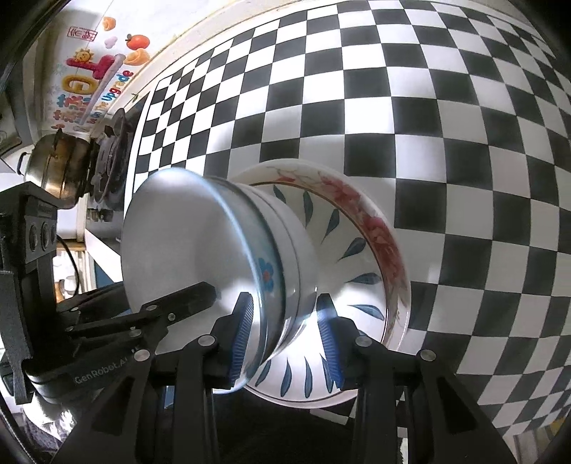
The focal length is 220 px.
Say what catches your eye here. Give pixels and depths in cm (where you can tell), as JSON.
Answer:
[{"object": "blue-leaf dish", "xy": [343, 257], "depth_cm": 15.0}, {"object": "dark stove burner", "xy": [110, 161], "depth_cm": 43.6}, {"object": "metal pot", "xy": [60, 168]}]

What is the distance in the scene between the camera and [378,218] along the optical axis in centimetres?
12.6

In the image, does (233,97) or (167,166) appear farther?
(167,166)

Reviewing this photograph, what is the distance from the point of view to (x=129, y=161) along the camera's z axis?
0.374 metres

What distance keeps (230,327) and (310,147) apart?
16.8cm

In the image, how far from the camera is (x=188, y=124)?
11.04 inches

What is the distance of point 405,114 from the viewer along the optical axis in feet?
0.479

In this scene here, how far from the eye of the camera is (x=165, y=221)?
141 mm

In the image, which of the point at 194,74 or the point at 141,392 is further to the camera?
the point at 194,74

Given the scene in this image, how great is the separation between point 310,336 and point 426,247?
11.8 centimetres

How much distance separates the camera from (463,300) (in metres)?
0.130

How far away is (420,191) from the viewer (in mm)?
147

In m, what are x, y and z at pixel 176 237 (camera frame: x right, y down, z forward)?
(-0.079, -0.004, 0.148)

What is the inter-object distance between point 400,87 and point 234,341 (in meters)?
0.229

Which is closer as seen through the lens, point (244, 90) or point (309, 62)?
point (309, 62)

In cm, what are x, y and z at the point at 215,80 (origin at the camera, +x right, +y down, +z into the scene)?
(-10.3, -24.3, 25.5)

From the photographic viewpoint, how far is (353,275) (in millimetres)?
147

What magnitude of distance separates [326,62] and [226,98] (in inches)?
5.51
